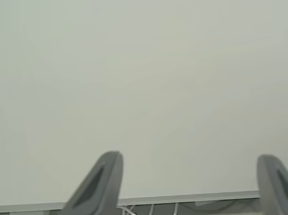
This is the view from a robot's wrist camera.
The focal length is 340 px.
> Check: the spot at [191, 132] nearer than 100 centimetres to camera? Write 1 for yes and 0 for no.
1
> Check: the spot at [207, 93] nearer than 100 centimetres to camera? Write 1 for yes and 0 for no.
1
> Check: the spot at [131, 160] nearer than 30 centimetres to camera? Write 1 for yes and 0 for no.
0
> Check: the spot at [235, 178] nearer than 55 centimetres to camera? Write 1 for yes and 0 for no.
0
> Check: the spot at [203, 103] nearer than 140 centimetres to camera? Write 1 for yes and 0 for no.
1
